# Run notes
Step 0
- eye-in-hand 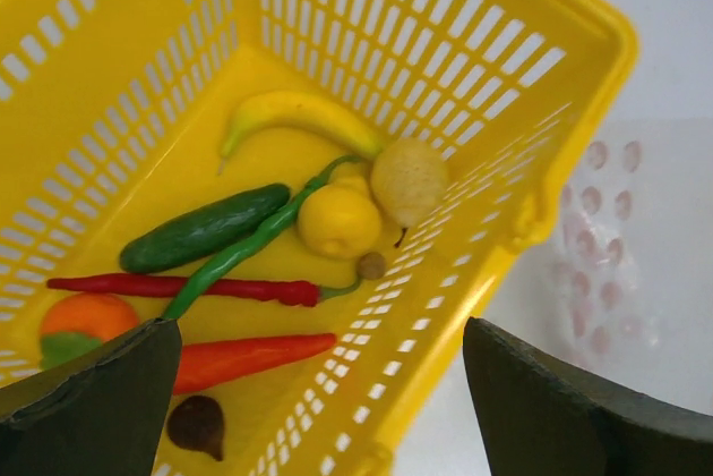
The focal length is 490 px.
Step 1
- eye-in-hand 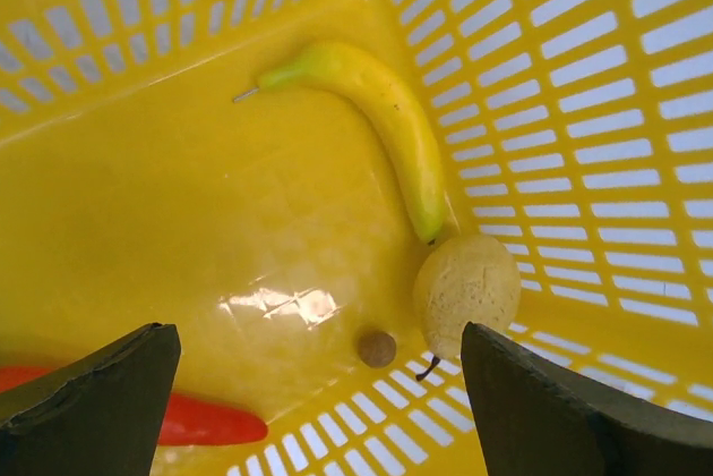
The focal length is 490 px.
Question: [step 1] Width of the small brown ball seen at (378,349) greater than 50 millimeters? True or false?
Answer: false

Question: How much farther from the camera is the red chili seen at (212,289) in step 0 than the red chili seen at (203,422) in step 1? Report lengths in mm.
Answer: 142 millimeters

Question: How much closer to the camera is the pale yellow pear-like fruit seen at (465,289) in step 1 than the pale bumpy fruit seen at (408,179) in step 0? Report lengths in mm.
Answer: 132 millimeters

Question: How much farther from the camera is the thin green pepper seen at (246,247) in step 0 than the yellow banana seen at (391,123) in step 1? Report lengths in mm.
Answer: 123 millimeters

